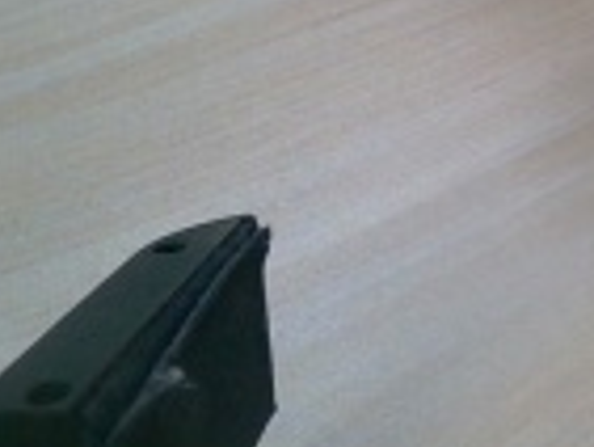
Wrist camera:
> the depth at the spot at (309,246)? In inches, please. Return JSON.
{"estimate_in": 7.5}
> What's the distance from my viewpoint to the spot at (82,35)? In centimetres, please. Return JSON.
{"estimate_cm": 20.5}
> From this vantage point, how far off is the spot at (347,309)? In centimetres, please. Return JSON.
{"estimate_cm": 18.5}
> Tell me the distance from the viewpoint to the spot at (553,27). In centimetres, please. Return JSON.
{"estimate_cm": 22.2}
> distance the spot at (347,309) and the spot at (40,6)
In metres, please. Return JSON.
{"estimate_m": 0.090}
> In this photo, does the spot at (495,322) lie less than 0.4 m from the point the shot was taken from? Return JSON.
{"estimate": true}
